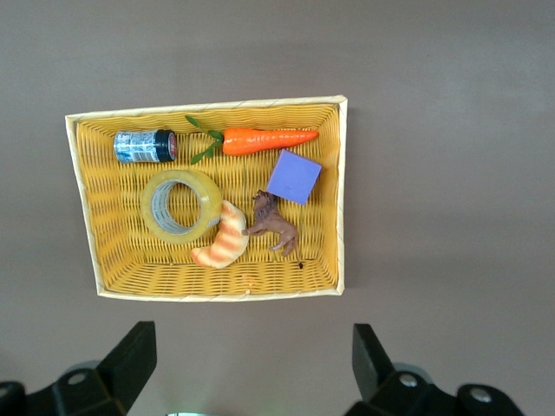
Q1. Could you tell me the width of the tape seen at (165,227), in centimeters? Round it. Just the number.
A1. 12

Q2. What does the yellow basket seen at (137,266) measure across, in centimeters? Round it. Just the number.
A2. 38

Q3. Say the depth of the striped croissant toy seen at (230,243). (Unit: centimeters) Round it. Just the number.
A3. 53

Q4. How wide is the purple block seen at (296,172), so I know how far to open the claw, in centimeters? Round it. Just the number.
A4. 6

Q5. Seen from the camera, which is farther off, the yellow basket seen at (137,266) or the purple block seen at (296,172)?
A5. yellow basket

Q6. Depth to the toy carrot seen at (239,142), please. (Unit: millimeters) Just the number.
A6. 489

